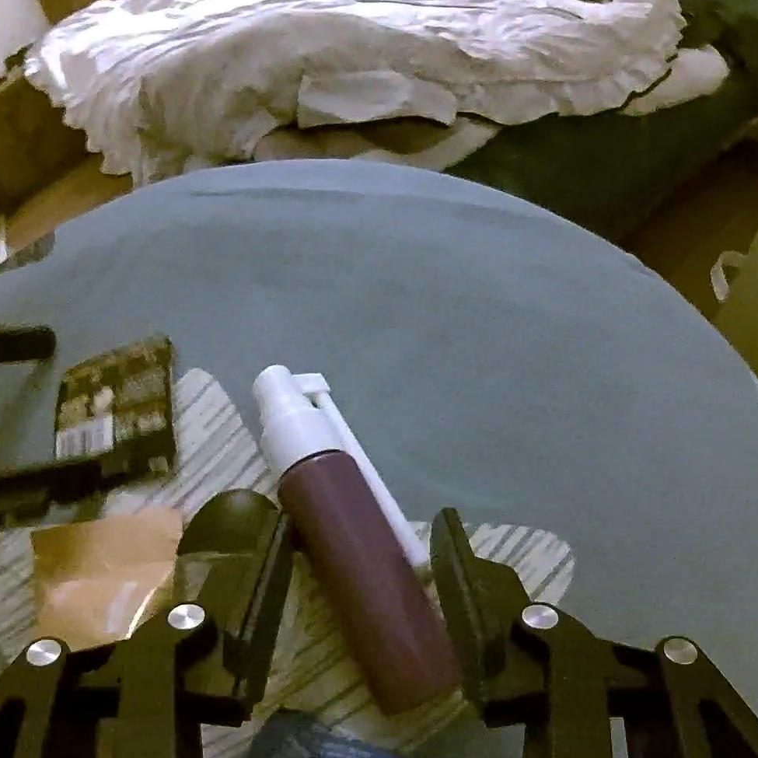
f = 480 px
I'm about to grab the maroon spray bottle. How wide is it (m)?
0.022 metres.
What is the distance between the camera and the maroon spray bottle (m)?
0.104 metres.
